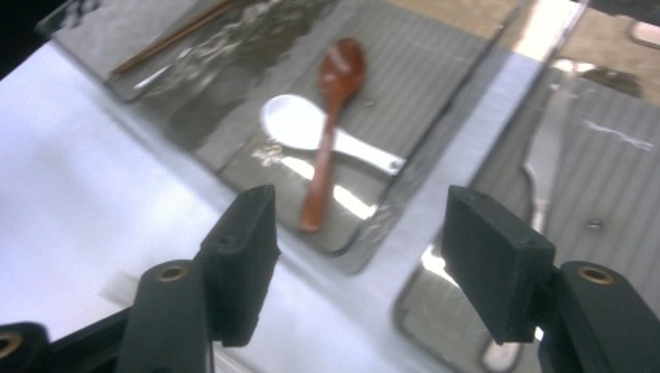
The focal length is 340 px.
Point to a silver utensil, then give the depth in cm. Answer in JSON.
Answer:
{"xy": [545, 156], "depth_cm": 24.6}

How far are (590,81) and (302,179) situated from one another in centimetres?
23.8

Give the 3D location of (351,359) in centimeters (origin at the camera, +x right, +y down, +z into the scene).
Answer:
(1.4, 11.2, 21.8)

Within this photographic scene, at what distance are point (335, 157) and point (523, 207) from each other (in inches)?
5.59

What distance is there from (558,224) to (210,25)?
1.232ft

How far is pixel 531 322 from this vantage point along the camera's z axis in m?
0.073

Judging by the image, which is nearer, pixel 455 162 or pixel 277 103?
pixel 455 162

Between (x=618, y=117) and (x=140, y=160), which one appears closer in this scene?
(x=618, y=117)

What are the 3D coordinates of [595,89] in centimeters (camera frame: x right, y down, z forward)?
(20.5, -7.5, 25.9)

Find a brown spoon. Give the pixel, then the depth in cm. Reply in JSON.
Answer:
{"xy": [330, 117], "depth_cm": 27.0}

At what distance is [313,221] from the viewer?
23.2 centimetres

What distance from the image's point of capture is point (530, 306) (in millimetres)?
72

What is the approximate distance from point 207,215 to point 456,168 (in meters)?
0.201

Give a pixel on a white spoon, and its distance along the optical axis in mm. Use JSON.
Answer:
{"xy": [301, 123], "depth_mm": 277}

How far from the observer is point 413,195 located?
0.248 meters

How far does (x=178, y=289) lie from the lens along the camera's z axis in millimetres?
62

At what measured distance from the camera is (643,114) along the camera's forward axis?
24.5cm

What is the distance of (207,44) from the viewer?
35.7 cm

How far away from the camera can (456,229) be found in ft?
0.305
